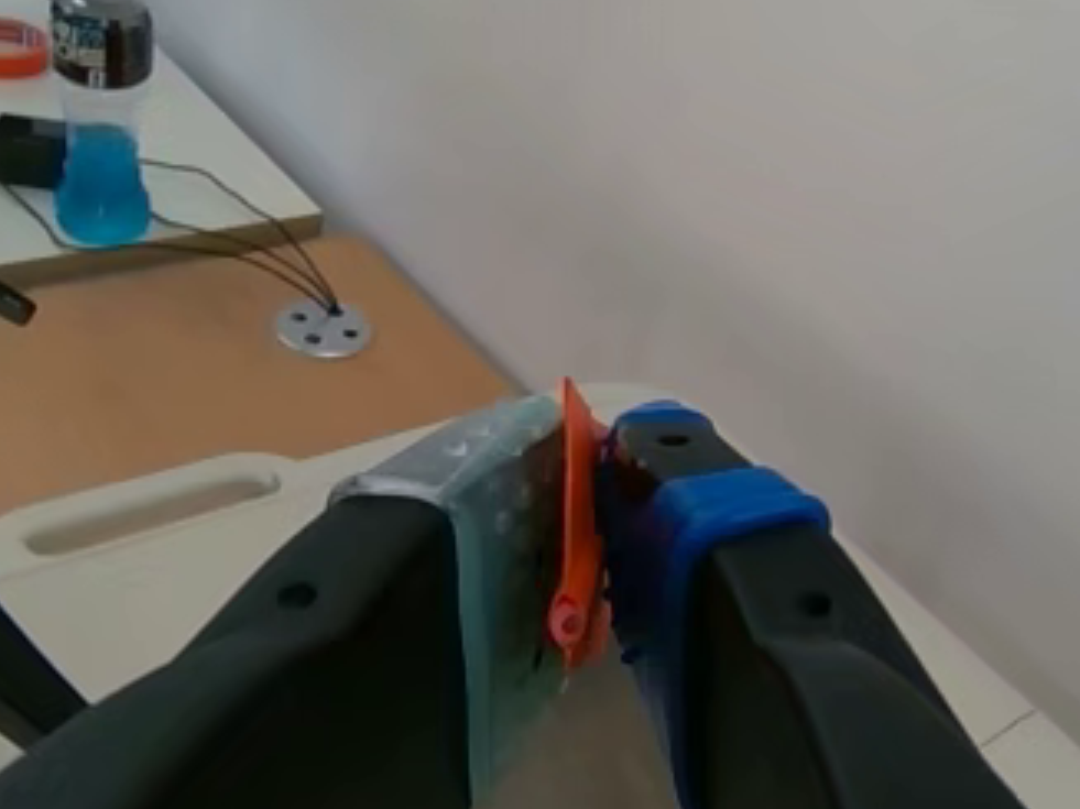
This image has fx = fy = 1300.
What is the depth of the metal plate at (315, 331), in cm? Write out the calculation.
Actual size ≈ 7.1 cm
Edge pixels: (275, 331), (371, 331)
Size in pixels = 371 - 275 = 96 px
Depth = focal length * actual size / size in pixels = 1300 * 7.1 / 96 = 96.1 cm
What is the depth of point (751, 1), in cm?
75.0
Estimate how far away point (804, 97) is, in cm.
74.0
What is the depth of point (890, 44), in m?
0.690
